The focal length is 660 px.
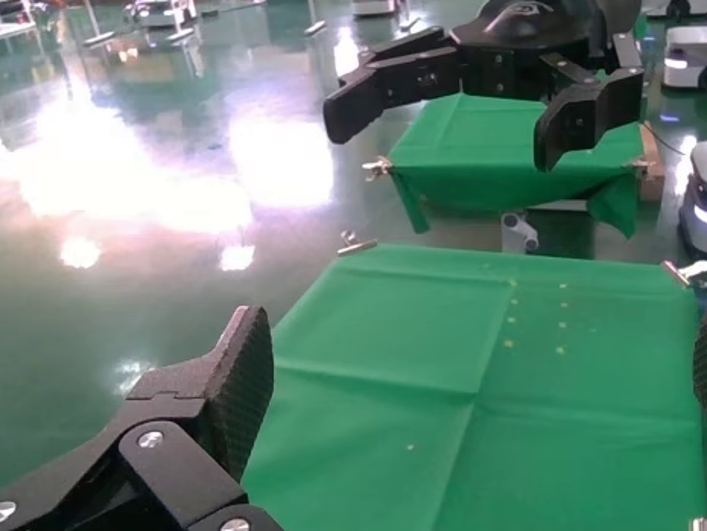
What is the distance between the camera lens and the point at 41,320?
99.91 inches

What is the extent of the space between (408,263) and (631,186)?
2.484 ft

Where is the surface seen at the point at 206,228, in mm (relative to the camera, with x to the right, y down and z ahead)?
(-637, -158, 3036)

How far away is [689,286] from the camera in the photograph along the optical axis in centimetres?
98.4

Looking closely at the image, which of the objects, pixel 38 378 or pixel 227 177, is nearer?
pixel 38 378

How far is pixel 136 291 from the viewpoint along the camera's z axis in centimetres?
264.5

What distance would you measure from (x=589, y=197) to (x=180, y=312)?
1.538 metres

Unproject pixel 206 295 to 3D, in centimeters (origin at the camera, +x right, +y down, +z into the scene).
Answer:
(-54.3, 11.7, 257.6)

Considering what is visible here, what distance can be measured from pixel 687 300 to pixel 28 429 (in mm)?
1870

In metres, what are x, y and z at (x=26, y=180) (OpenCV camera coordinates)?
(-1.662, -0.433, 3.653)

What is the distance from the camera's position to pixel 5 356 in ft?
7.761

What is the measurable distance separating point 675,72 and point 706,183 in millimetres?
2176

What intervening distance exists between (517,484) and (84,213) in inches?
116.88

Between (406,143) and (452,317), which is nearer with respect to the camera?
(452,317)

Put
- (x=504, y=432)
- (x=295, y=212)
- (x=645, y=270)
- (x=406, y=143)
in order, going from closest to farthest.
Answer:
1. (x=504, y=432)
2. (x=645, y=270)
3. (x=406, y=143)
4. (x=295, y=212)

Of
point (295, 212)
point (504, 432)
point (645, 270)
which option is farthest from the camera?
point (295, 212)

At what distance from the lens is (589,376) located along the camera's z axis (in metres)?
0.834

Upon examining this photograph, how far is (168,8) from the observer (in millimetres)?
6518

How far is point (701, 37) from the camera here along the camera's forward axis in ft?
12.705

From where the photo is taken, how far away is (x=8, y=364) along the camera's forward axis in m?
2.331

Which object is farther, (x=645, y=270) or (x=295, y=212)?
(x=295, y=212)

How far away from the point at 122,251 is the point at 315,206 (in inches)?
33.50

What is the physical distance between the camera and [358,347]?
3.097 feet
